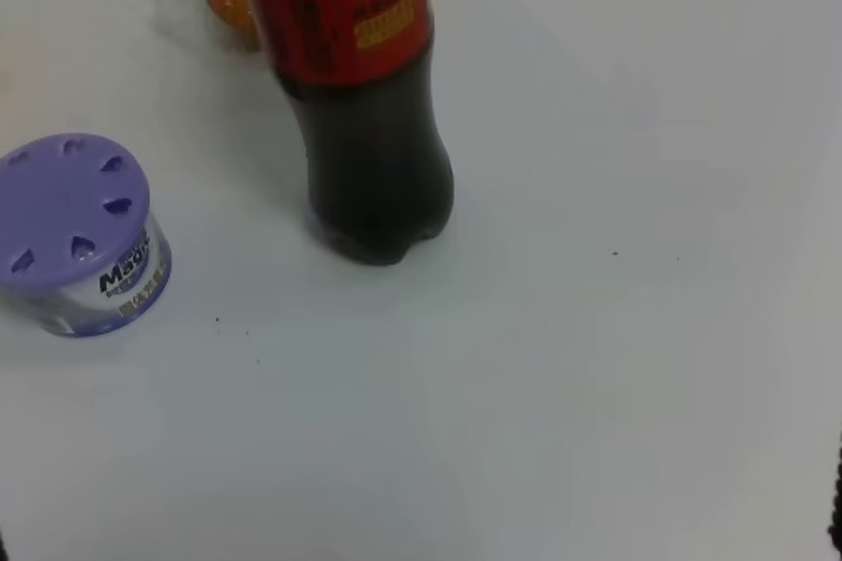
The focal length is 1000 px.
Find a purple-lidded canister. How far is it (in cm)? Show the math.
Position in the image: (60, 233)
Opposite edges: (20, 147), (112, 330)
Apparent span = √((112 − 20)² + (330 − 147)²) = 205 px
Real span ≈ 8.8 cm
Distance = focal length × real span / apparent span = 1000 × 8.8 / 205 = 42.9 cm
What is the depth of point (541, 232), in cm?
45.5
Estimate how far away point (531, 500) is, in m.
0.380
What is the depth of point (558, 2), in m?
0.545
